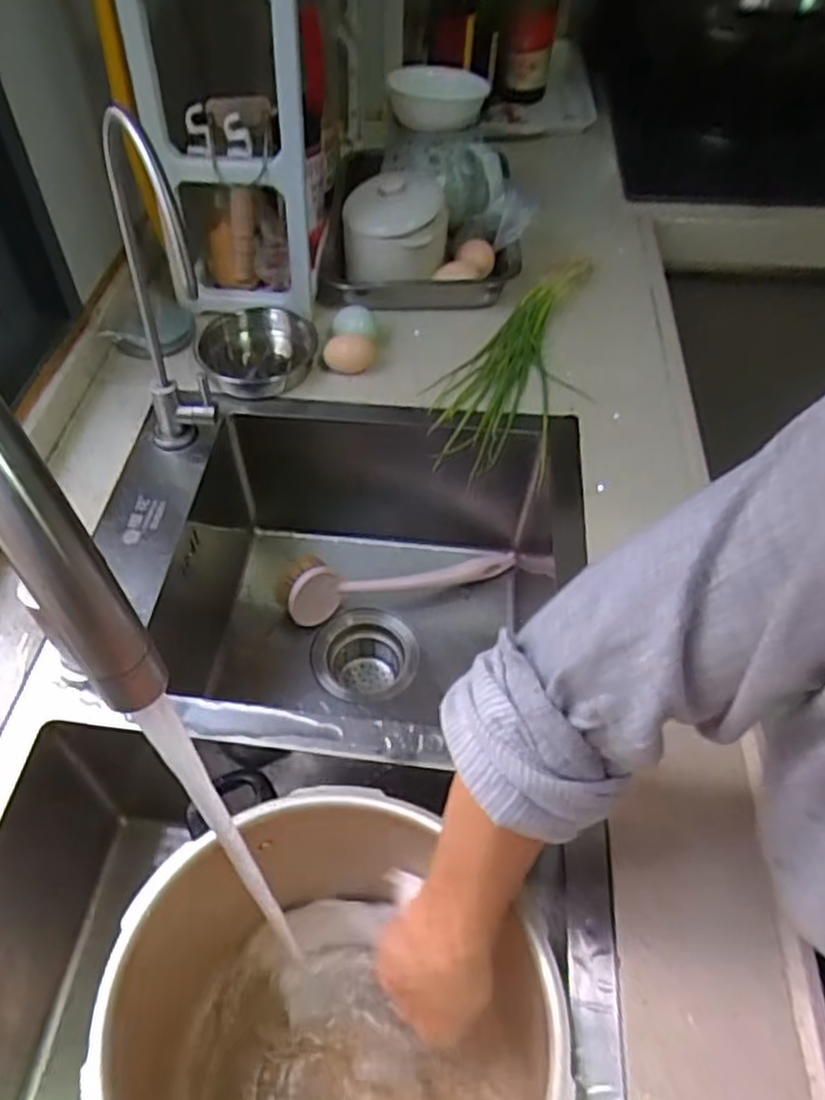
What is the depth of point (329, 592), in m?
0.754
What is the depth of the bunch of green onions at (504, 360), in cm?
75.3
